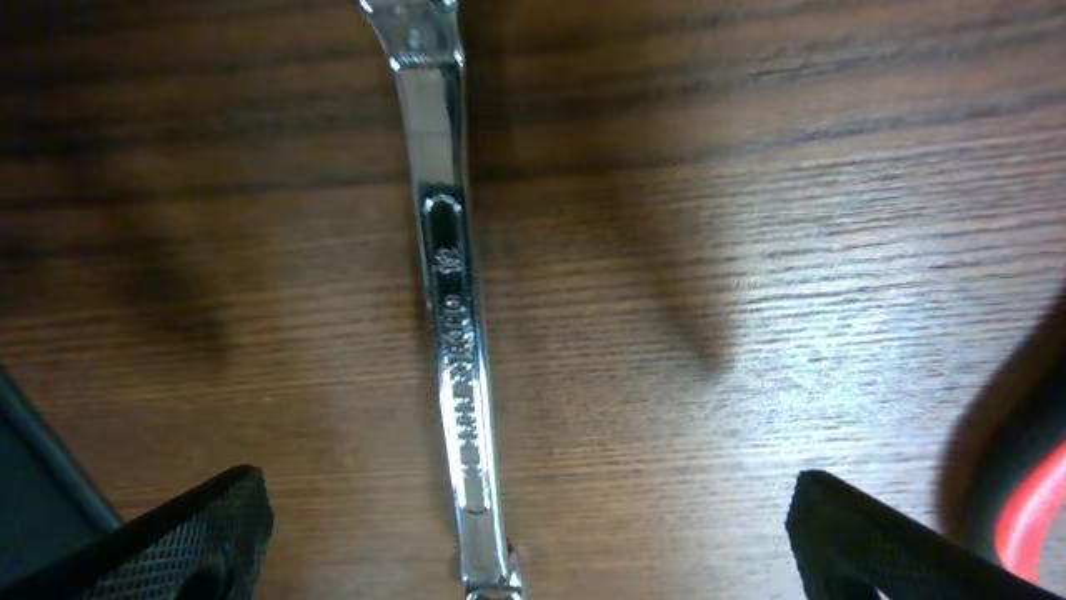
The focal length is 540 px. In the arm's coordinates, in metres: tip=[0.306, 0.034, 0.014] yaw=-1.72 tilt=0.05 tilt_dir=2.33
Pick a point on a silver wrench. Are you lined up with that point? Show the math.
Silver wrench: pixel (453, 334)
Where the gripper would land: (531, 405)
Gap right in the image ≈ -0.014 m
Gap up in the image ≈ 0.022 m
Image right, in the arm's axes = (cos(yaw), sin(yaw)) = (cos(-1.72), sin(-1.72)) = (-0.149, -0.989)
Image up, in the arm's axes = (-sin(yaw), cos(yaw)) = (0.989, -0.149)
Move = gap right × image right + gap up × image up = -0.014 × (-0.149, -0.989) + 0.022 × (0.989, -0.149) = (0.024, 0.011) m
New position = tip + move = (0.306, 0.034) + (0.024, 0.011) = (0.330, 0.045) m
Distance to move = √(0.024² + 0.011²) = 0.026 m
Lined up (within 0.02 m)? 0.026 ≥ 0.02, so no
